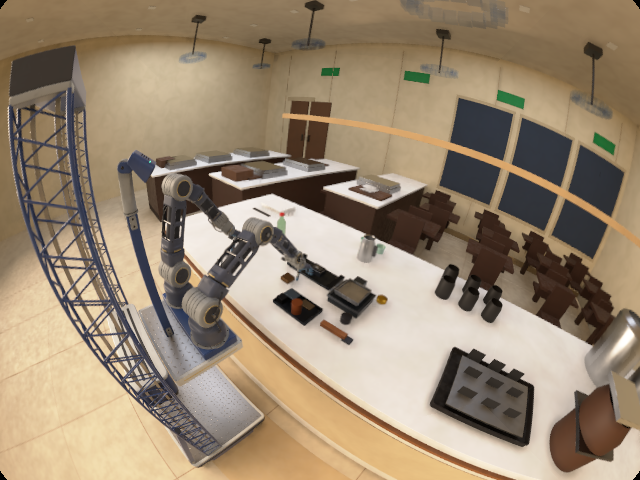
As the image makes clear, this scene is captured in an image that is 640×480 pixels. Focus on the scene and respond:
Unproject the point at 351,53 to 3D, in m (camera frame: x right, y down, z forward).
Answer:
(0.803, -4.756, 4.729)

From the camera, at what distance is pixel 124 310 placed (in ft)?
2.533

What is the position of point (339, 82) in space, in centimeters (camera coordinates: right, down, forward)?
(50.9, -411.0, 525.6)

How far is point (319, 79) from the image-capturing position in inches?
219.04

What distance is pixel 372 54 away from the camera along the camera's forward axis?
14.557 feet

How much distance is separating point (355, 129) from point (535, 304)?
5492mm

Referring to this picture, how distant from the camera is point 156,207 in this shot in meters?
3.555

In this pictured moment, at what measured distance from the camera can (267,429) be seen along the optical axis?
4.160ft

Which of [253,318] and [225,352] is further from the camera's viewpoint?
[253,318]

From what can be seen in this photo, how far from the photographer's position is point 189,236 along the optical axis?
161.0 cm

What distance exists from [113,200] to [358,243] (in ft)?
19.462

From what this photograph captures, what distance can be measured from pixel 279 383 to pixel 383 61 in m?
6.205

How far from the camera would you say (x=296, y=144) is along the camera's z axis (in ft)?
22.219

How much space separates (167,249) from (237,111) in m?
7.040

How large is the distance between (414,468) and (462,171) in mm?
5003

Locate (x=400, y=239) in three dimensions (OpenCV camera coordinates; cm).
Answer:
(107.0, -0.7, 303.9)

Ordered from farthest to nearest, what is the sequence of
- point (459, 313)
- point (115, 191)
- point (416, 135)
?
point (115, 191), point (416, 135), point (459, 313)

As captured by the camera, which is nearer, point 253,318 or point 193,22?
point 253,318

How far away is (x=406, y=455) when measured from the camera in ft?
2.456

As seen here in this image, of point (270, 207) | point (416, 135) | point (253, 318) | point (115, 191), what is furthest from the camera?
point (115, 191)

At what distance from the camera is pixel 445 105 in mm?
3960

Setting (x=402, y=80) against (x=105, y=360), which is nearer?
(x=105, y=360)

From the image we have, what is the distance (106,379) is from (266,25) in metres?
6.591
